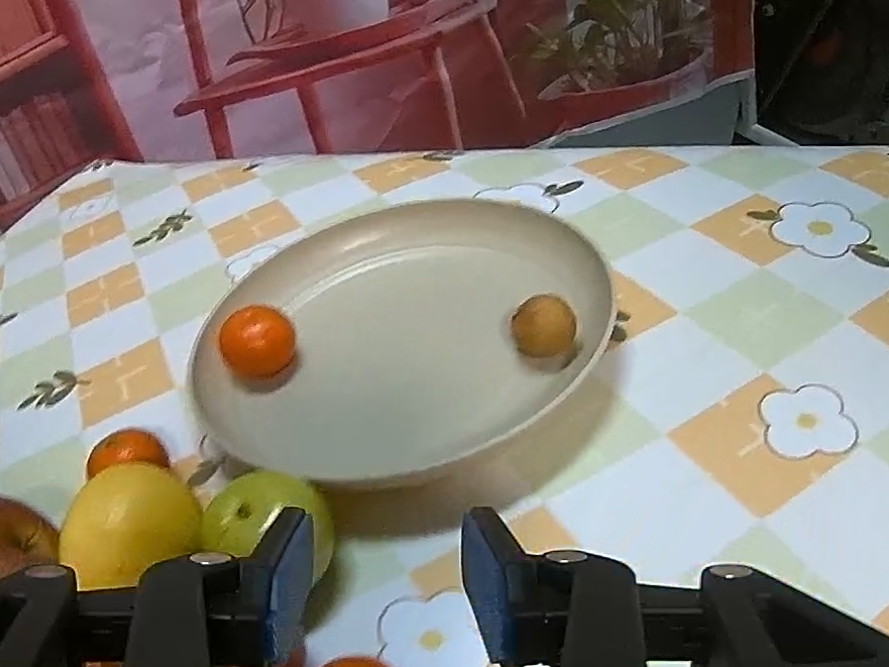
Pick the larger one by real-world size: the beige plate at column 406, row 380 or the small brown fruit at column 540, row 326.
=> The beige plate.
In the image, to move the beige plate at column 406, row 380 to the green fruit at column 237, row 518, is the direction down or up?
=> Down.
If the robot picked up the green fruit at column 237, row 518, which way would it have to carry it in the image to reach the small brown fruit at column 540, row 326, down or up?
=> Up.
